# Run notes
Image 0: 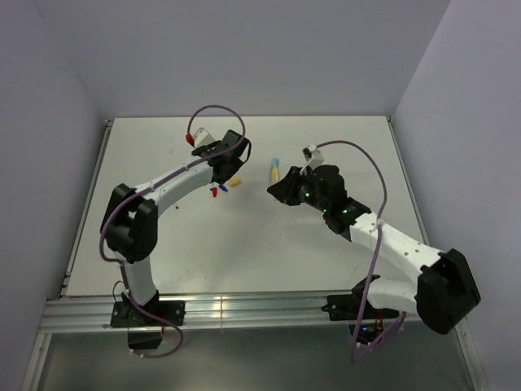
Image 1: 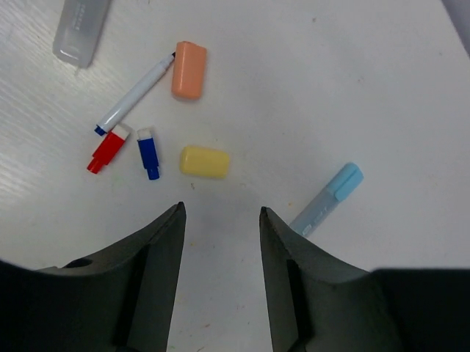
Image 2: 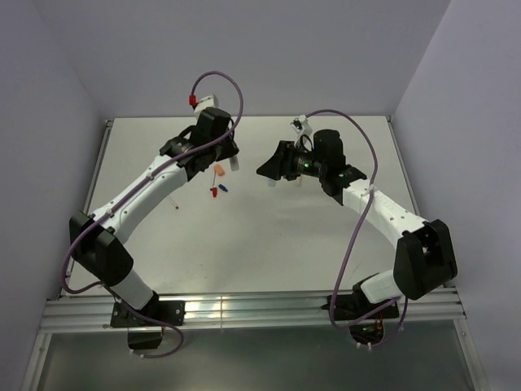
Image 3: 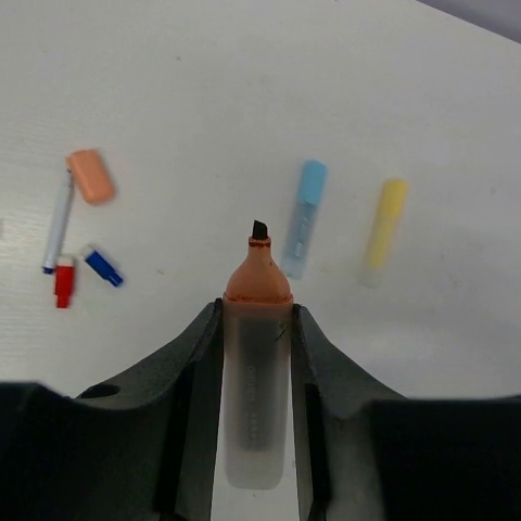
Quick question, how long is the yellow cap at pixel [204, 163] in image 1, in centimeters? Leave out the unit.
4.1

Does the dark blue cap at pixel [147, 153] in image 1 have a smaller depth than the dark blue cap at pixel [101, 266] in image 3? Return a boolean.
True

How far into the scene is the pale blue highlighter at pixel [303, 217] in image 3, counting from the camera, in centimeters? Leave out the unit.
41.2

